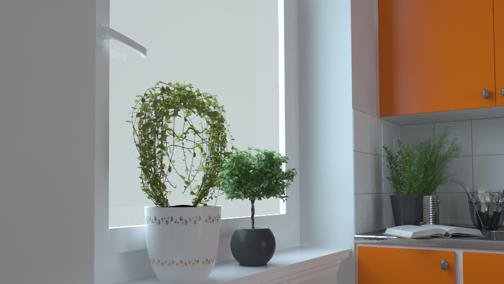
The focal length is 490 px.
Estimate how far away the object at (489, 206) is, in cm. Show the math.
Edge pixels: (486, 188), (486, 229)
Actual size ≈ 20.0 cm
Size in the image = 229 - 188 = 41 px
Distance from the camera = focal length · actual size / size in the image = 490 · 20.0 / 41 = 239.0 cm
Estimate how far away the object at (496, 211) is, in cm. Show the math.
Edge pixels: (496, 195), (495, 229)
Actual size ≈ 16.1 cm
Size in the image = √((496 - 495)² + (229 - 195)²) = 34 px
Distance from the camera = focal length · actual size / size in the image = 490 · 16.1 / 34 = 232.0 cm
